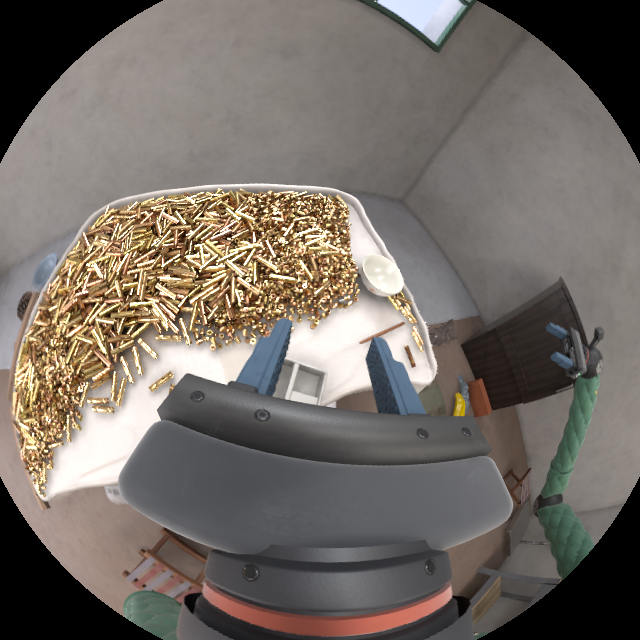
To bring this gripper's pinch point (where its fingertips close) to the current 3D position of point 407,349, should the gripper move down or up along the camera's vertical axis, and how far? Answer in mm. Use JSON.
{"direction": "down", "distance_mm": 53}

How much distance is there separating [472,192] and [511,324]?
45.18 inches

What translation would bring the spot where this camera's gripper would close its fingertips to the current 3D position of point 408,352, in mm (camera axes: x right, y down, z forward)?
(195, 60, 307)

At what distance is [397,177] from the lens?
1.572 meters

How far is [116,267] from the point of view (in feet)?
0.927

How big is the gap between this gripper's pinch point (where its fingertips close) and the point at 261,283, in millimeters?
298

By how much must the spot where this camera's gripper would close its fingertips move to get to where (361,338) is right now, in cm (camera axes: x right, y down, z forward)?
(7.9, 2.4, 29.1)

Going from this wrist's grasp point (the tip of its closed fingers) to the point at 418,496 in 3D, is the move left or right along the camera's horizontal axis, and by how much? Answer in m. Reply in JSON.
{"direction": "right", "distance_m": 0.017}

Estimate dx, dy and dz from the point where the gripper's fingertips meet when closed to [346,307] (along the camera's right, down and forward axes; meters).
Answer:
(0.049, -0.041, 0.305)

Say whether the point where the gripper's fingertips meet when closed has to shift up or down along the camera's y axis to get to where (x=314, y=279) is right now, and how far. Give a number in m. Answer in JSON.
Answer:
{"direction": "up", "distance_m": 0.102}

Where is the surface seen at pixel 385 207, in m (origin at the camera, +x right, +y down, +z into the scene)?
(0.590, -1.013, 1.690)

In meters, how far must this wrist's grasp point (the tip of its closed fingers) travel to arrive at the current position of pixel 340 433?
0.099

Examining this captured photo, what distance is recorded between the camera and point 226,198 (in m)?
0.453

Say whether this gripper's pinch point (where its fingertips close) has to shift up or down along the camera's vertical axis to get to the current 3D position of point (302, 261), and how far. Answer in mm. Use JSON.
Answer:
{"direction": "up", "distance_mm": 141}

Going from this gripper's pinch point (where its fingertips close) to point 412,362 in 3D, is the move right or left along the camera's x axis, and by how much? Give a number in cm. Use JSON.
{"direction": "right", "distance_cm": 20.3}

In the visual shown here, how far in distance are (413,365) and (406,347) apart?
45 mm

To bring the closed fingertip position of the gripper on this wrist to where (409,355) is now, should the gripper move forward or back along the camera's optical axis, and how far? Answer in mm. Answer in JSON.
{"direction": "forward", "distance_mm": 305}

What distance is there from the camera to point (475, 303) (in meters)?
1.525

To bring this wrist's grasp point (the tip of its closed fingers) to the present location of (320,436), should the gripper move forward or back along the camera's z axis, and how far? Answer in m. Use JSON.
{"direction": "back", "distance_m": 0.099}
